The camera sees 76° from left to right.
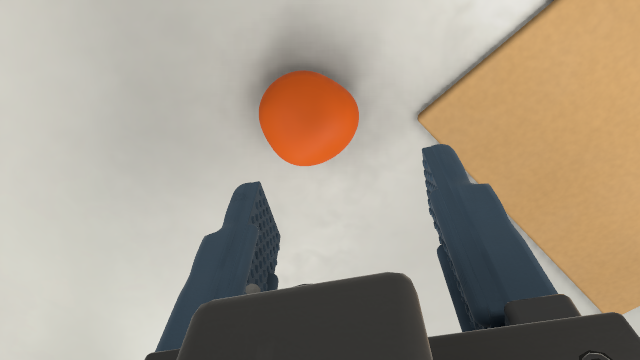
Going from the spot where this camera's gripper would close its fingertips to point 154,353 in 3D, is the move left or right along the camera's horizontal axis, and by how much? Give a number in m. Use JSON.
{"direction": "left", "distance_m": 0.047}

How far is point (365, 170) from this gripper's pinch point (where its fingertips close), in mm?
156

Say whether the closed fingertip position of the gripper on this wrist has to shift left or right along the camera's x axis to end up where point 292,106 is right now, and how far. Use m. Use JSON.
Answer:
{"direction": "left", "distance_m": 0.026}

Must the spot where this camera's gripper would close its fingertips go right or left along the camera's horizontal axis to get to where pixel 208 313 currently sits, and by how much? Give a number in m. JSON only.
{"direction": "left", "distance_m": 0.025}

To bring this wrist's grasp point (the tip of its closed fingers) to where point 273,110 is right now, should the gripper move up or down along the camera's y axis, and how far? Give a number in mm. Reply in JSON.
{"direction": "up", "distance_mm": 46}

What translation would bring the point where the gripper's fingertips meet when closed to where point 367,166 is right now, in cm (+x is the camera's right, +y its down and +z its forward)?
(2.6, -1.6, 15.2)

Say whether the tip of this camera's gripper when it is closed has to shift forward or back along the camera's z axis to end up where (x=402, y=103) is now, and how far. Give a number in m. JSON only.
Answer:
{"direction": "forward", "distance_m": 0.126}

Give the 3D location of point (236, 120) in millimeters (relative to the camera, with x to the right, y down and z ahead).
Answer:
(-60, -42, 294)

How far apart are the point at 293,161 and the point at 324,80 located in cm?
5.1

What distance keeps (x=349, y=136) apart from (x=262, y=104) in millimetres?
56

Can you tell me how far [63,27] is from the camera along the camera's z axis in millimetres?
264

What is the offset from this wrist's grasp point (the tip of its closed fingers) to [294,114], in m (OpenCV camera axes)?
(-0.025, -0.043, 0.077)

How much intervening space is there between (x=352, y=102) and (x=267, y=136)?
2.16 inches

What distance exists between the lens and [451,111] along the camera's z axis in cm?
27.7

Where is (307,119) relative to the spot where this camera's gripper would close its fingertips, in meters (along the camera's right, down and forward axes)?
(-0.017, -0.040, 0.075)

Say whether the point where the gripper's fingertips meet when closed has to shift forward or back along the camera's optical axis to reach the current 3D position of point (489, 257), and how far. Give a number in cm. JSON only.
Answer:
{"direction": "back", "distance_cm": 6.4}

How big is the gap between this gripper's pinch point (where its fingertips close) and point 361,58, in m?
0.141

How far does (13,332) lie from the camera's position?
16.60 inches

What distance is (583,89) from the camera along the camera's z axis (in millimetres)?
267

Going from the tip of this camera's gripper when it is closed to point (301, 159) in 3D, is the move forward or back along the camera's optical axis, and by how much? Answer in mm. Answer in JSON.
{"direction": "forward", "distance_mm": 86}
